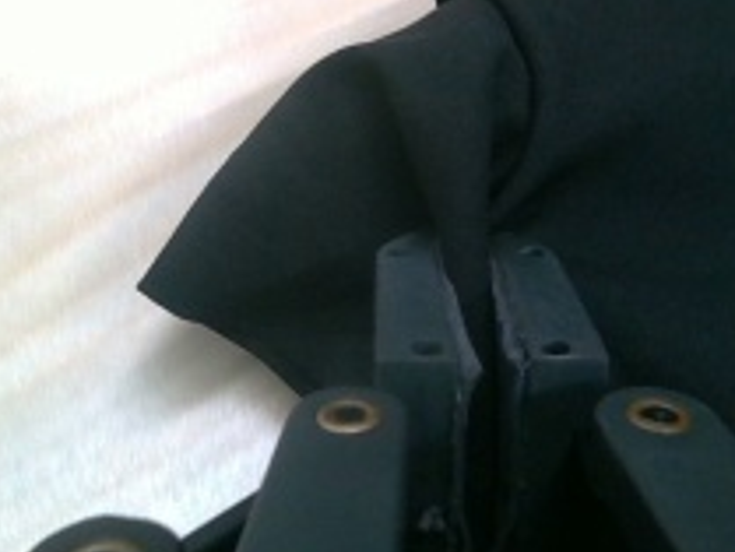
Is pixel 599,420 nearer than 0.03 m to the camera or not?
no
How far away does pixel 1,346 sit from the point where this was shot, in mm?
around 121 mm
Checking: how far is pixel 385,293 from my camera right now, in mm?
around 91 mm
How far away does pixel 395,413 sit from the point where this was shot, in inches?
around 2.8 in
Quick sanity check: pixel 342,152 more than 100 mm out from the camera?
yes
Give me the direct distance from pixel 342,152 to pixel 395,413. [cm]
around 5.8 cm
